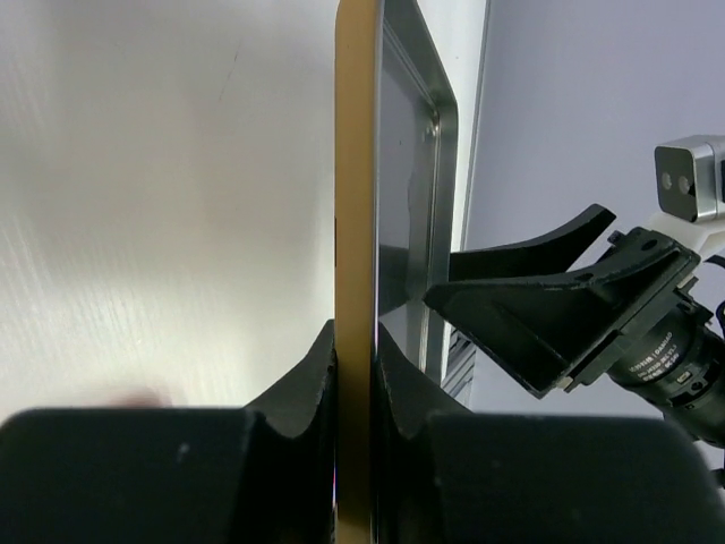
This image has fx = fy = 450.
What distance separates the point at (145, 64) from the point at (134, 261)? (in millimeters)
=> ~96 millimeters
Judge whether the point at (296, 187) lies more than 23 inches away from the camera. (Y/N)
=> N
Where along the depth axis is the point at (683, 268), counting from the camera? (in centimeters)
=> ~19.8 centimeters
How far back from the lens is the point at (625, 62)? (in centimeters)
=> ~49.1 centimeters
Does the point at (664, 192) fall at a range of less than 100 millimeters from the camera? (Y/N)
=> N
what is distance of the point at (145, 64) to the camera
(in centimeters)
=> ~20.5 centimeters
